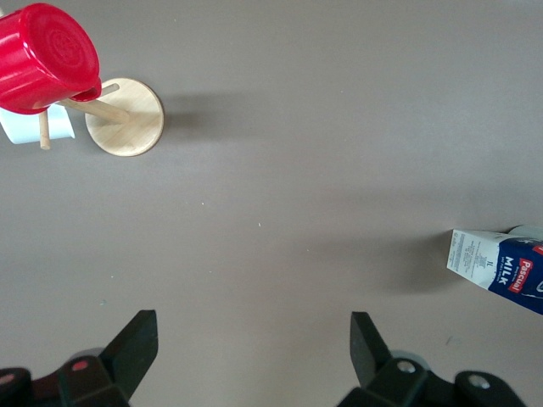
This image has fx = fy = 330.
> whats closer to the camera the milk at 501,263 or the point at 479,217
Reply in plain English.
Between the milk at 501,263 and the point at 479,217, the one more in the foreground is the milk at 501,263.
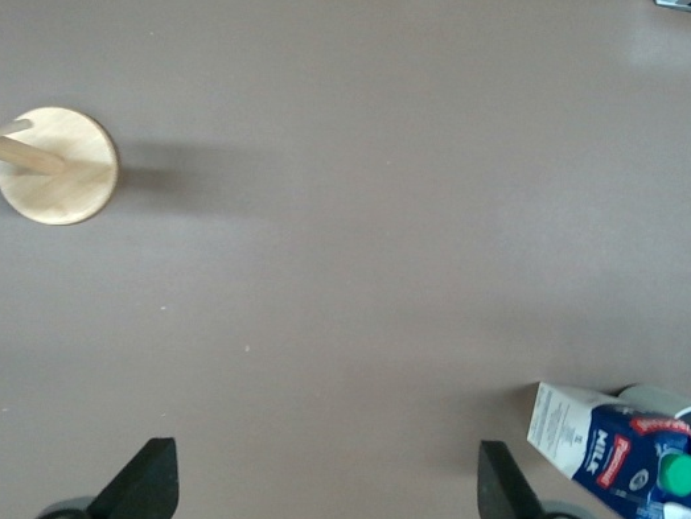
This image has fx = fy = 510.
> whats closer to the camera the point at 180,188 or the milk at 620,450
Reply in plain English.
Between the point at 180,188 and the milk at 620,450, the one more in the foreground is the milk at 620,450.
